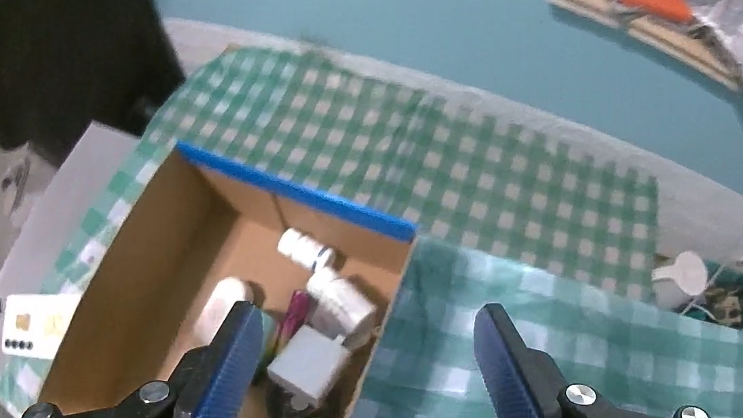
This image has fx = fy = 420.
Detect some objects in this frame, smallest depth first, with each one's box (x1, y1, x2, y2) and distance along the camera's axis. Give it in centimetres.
1. white plastic bottle: [307, 267, 377, 345], 32.9 cm
2. purple tube: [274, 290, 313, 355], 34.6 cm
3. white plastic bottle: [278, 228, 336, 272], 38.4 cm

